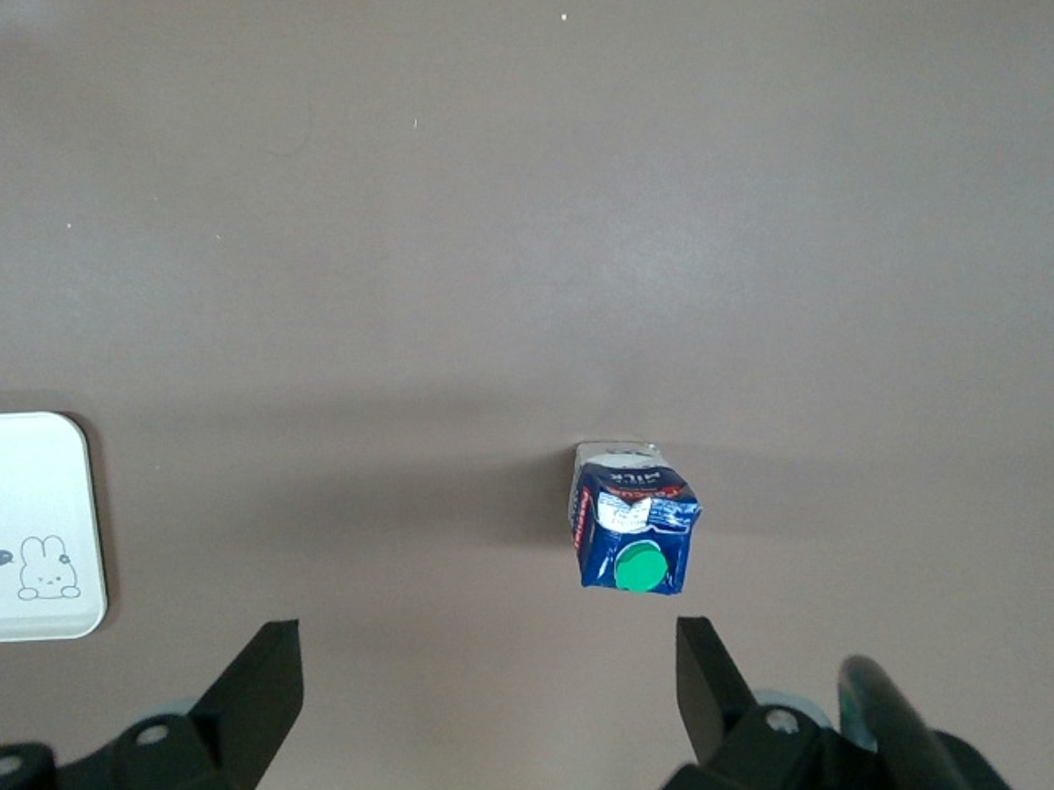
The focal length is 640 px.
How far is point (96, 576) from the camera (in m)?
0.60
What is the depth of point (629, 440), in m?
0.59
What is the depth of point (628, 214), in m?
0.56
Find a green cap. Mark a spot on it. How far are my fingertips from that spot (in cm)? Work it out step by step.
Where the fingertips would meet: at (488, 629), depth ~ 16.4 cm
Green cap: at (643, 568), depth ~ 39.6 cm
Forward = object depth - fingertip depth = 39.6 - 16.4 = 23.2 cm
Right of the fingertips ~ 8.1 cm
Down from the fingertips ~ 4.7 cm
Total distance = sqrt(forward**2 + right**2 + down**2) = sqrt(23.2**2 + 8.1**2 + 4.7**2) = 25.0 cm
